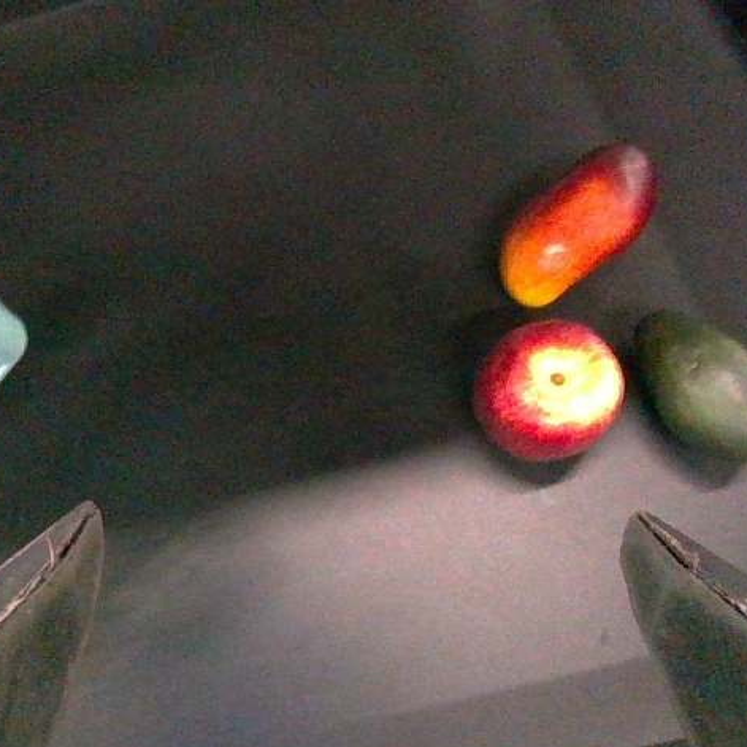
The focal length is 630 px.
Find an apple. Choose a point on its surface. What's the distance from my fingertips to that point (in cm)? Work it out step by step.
Where the fingertips would meet: at (359, 530), depth ~ 10.0 cm
Apple: at (551, 384), depth ~ 33.3 cm
Ahead = object depth - fingertip depth = 33.3 - 10.0 = 23.3 cm
Right of the fingertips ~ 12.0 cm
Down from the fingertips ~ -2.4 cm
Distance = sqrt(ahead**2 + right**2 + down**2) = sqrt(23.3**2 + 12.0**2 + (-2.4)**2) = 26.3 cm
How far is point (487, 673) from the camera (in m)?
0.344
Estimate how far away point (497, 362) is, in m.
0.348
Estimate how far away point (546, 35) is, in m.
0.490
